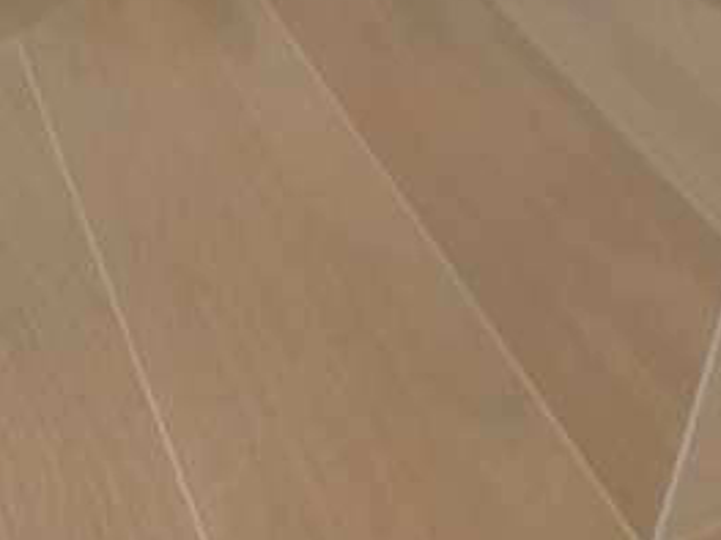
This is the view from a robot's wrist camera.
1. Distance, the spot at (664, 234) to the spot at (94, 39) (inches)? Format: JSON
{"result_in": 13.2}
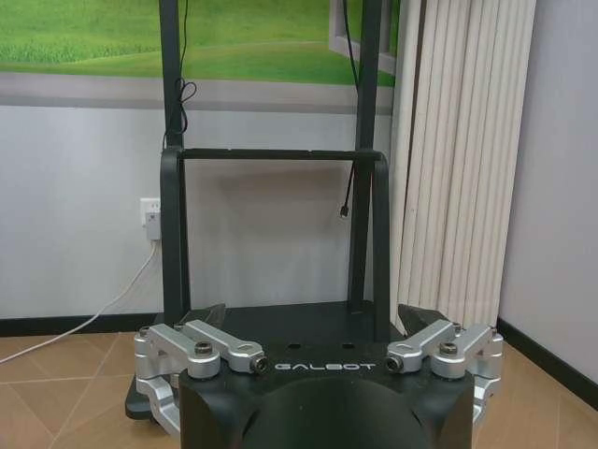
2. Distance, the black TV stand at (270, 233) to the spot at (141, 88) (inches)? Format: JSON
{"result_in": 22.2}
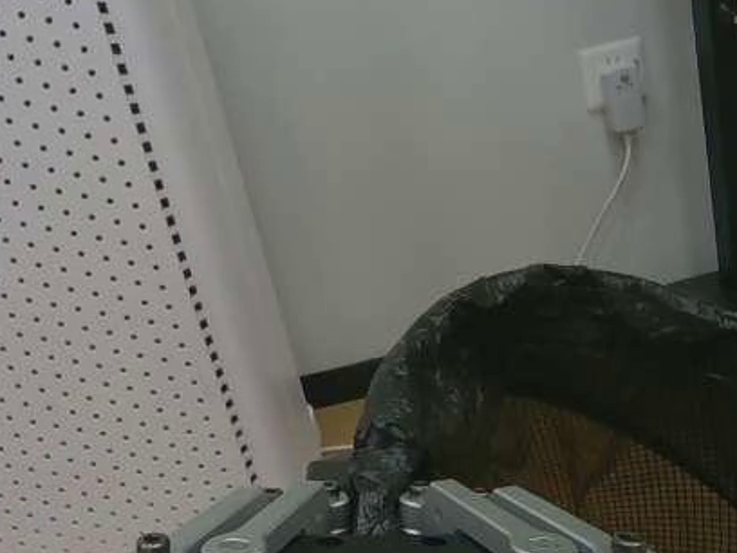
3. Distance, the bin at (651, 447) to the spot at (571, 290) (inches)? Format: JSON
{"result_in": 3.0}
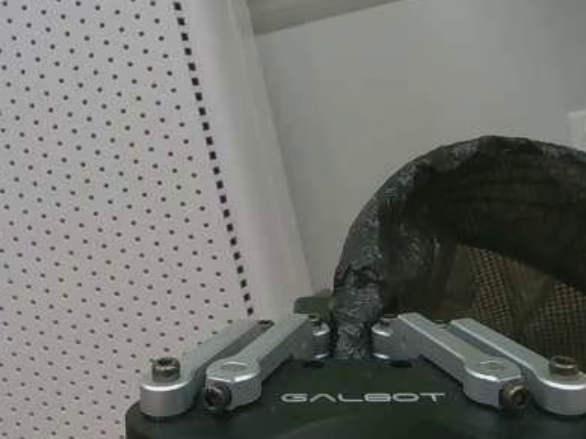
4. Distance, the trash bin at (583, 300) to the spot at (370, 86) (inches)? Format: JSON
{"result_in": 31.6}
